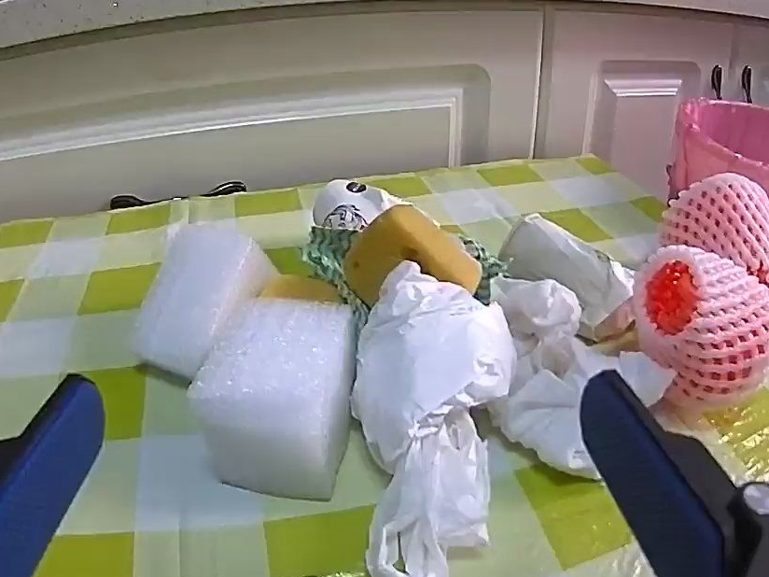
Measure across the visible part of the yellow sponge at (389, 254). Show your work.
Actual span ~ 6.4 cm
Edges: (344, 260), (461, 245)
Apparent span = sqrt((461 - 344)**2 + (260 - 245)**2) = 118 px
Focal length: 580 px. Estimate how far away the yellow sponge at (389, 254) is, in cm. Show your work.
Distance = focal length * actual span / apparent span = 580 * 6.4 / 118 = 31.5 cm
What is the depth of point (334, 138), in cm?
53.4
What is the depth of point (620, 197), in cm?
47.7
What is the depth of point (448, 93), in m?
0.54
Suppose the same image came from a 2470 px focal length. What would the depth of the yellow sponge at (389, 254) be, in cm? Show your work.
Distance = focal length * actual span / apparent span = 2470 * 6.4 / 118 = 134.0 cm
